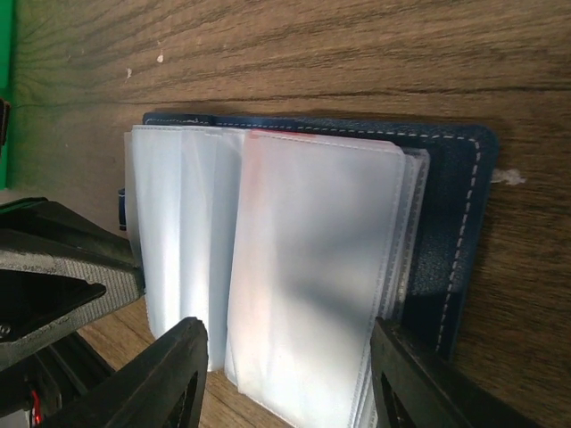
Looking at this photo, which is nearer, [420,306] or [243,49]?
[420,306]

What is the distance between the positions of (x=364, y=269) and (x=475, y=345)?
3.4 centimetres

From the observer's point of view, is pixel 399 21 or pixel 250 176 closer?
pixel 399 21

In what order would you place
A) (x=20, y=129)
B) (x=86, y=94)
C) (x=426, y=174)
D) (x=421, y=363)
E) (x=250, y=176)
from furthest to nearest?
(x=20, y=129)
(x=86, y=94)
(x=250, y=176)
(x=426, y=174)
(x=421, y=363)

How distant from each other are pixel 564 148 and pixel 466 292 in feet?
0.13

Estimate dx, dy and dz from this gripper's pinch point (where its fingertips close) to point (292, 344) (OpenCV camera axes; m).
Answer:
(0.001, 0.009, 0.020)

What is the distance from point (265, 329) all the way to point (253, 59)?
99mm

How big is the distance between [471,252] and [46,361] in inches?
15.22

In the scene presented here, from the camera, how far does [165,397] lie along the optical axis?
69 millimetres

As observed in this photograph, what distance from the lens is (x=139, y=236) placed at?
167 mm

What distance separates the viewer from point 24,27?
12.12 inches

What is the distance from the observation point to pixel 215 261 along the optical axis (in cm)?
13.9

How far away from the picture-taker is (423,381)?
0.206 feet

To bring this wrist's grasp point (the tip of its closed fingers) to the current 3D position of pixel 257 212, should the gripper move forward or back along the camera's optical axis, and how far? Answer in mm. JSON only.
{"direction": "forward", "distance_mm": 22}

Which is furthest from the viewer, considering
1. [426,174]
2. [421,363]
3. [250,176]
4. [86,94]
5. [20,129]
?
[20,129]

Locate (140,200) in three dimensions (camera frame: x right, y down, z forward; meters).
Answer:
(-0.065, -0.006, 0.159)

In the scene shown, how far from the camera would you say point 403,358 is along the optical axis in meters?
0.07

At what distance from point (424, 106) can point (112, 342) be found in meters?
0.25

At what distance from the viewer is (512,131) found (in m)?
0.08

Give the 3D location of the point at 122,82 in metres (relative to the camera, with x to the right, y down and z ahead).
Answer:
(-0.093, -0.076, 0.198)

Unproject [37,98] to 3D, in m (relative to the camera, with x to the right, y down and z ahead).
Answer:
(-0.217, -0.101, 0.302)

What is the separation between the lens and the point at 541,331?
0.08 meters

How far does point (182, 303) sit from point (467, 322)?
4.33 inches

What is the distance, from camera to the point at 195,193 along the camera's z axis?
0.14 m

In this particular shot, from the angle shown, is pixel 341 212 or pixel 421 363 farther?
pixel 341 212

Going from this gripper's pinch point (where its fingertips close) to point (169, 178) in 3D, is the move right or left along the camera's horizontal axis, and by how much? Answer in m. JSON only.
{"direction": "left", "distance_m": 0.049}

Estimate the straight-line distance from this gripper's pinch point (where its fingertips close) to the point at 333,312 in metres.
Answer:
0.02
